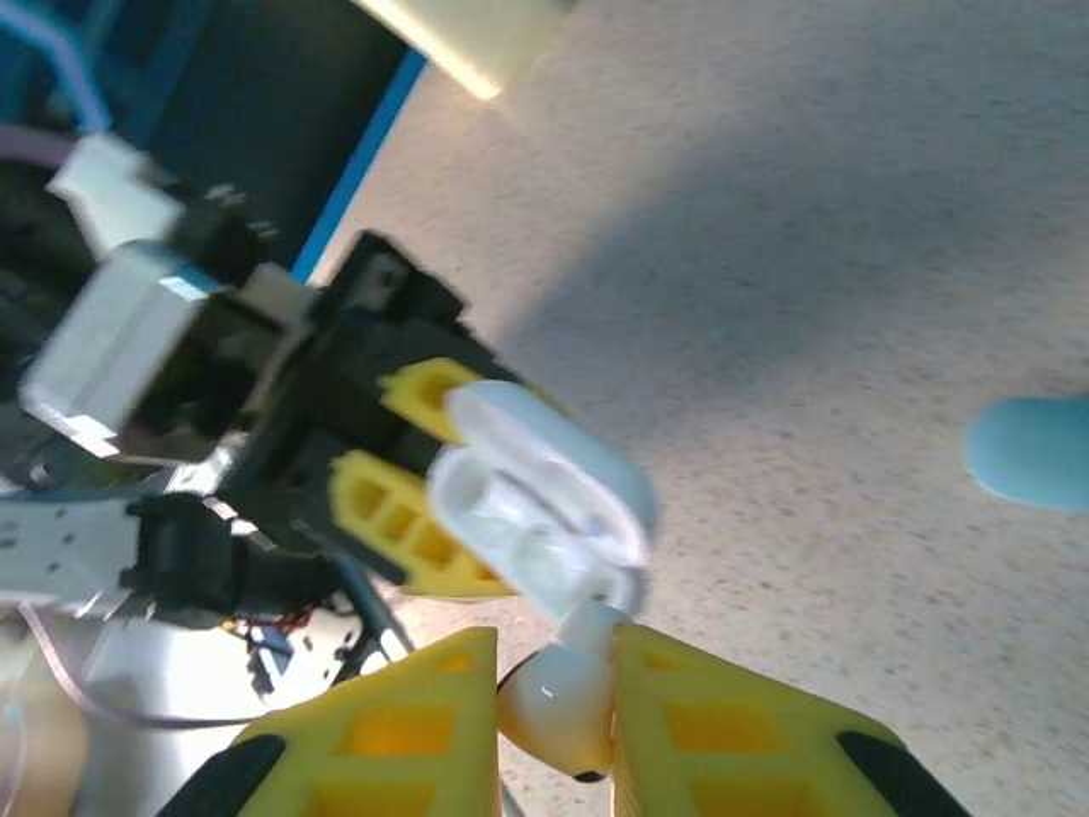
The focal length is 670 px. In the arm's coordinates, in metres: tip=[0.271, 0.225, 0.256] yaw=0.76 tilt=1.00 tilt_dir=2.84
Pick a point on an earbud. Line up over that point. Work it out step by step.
Earbud: pixel (557, 693)
Spot straight below the gripper: (556, 662)
Offset right in the picture ≈ 0.004 m
Offset up in the picture ≈ -0.004 m
Picture right, in the arm's axes = (cos(yaw), sin(yaw)) = (cos(0.76), sin(0.76)) = (0.725, 0.689)
Picture up, in the arm's axes = (-sin(yaw), cos(yaw)) = (-0.689, 0.725)
Move = offset right × picture right + offset up × picture up = 0.004 × (0.725, 0.689) + (-0.004) × (-0.689, 0.725) = (0.006, 0.000) m
Goal = tip + move = (0.271, 0.225) + (0.006, 0.000) = (0.277, 0.225) m
Distance to move = √(0.006² + 0.000²) = 0.006 m
Lined up before moving (within 0.02 m)? 0.006 < 0.02, so yes
